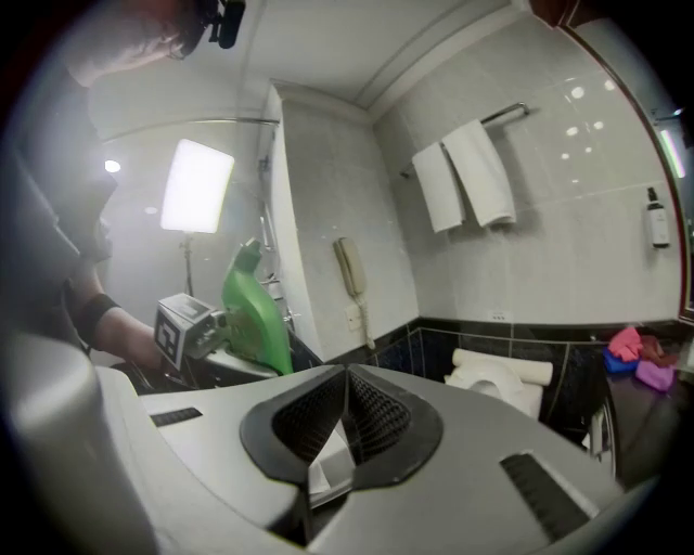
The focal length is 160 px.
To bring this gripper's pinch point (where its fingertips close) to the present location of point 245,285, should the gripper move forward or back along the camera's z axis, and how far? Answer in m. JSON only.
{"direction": "forward", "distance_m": 0.077}

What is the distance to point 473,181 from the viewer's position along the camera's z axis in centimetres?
43.4

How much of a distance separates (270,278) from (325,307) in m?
0.534

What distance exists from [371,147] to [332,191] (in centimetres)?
47.0

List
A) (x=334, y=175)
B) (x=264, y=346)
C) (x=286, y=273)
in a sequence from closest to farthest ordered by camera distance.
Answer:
(x=264, y=346)
(x=334, y=175)
(x=286, y=273)

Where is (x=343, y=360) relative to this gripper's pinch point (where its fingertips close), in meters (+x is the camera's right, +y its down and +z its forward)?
(-0.018, 0.261, 0.490)

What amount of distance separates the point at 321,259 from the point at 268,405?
1.827 ft

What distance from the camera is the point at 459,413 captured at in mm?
46

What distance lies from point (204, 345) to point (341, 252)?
1.617ft

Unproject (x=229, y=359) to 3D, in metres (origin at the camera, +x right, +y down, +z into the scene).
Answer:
(-0.147, 0.098, 0.162)

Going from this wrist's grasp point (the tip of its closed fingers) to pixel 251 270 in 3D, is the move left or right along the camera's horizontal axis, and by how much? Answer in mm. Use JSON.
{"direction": "left", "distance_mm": 121}

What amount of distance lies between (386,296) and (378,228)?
32.4cm

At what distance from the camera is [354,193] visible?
698 mm

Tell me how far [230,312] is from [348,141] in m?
0.952

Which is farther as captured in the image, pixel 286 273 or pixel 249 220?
pixel 249 220

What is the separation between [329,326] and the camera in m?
0.581

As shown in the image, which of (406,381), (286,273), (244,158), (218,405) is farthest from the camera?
(244,158)

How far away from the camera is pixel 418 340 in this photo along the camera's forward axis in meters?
0.839

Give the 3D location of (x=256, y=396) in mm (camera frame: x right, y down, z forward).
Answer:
(-42, 53, 59)

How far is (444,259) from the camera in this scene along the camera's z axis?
68.5 centimetres

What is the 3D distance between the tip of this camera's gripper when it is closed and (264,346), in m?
0.120

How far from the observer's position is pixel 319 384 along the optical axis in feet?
0.265

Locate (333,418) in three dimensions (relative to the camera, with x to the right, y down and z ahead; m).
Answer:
(-0.010, 0.089, 0.086)

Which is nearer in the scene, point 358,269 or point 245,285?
point 245,285

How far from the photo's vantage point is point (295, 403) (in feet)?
0.198

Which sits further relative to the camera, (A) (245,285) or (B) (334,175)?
(B) (334,175)

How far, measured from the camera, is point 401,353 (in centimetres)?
76.5
